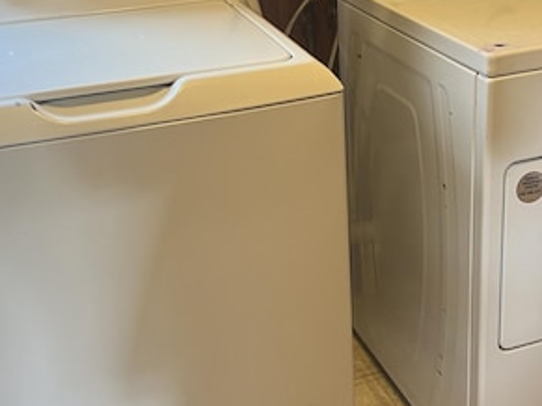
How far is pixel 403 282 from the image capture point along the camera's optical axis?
172 centimetres

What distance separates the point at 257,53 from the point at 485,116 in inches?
13.7

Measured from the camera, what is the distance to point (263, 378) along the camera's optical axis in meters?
1.32

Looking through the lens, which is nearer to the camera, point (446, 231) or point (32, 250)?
point (32, 250)

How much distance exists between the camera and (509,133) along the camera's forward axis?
1.30 meters

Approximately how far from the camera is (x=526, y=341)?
149 cm

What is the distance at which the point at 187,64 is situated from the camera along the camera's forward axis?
1208 mm

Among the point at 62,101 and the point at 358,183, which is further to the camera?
the point at 358,183

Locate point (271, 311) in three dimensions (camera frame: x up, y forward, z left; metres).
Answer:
(-0.15, 1.27, 0.00)

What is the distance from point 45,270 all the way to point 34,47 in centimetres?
38

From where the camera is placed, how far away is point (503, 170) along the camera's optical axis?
1328 millimetres

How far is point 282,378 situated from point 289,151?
14.2 inches

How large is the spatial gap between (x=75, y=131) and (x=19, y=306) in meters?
0.25

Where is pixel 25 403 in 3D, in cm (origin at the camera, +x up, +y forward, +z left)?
(-27, 123, 33)

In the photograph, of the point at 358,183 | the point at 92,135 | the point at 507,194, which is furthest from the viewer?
the point at 358,183

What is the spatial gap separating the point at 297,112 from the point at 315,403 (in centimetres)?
47

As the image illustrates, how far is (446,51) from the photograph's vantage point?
53.2 inches

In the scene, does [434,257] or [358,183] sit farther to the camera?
[358,183]

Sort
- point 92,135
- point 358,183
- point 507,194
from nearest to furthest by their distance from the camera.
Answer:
point 92,135 < point 507,194 < point 358,183

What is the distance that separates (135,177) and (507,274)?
2.09ft

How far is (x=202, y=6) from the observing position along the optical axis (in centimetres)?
154

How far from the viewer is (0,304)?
1.16 m

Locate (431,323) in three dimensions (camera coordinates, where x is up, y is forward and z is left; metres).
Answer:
(-0.22, 1.64, -0.30)
